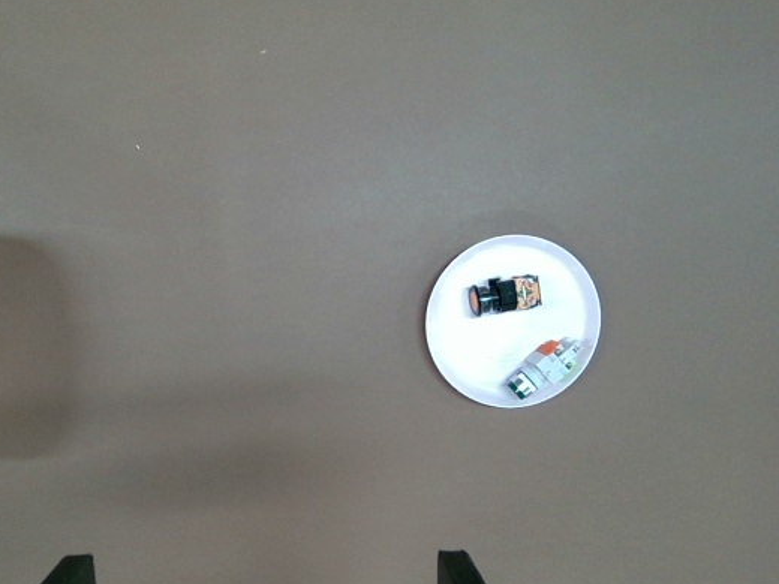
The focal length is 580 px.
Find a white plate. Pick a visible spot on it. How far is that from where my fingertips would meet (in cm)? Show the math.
Where the fingertips would meet: pixel (266, 563), depth ≈ 16.4 cm
White plate: pixel (475, 351), depth ≈ 63.5 cm
Ahead = object depth - fingertip depth = 63.5 - 16.4 = 47.1 cm
Right of the fingertips ≈ 19.8 cm
Down from the fingertips ≈ -6.1 cm
Distance = √(ahead² + right² + down²) = √(47.1² + 19.8² + (-6.1)²) = 51.5 cm
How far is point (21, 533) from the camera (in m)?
0.689
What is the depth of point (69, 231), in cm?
64.0
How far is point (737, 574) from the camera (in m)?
0.661
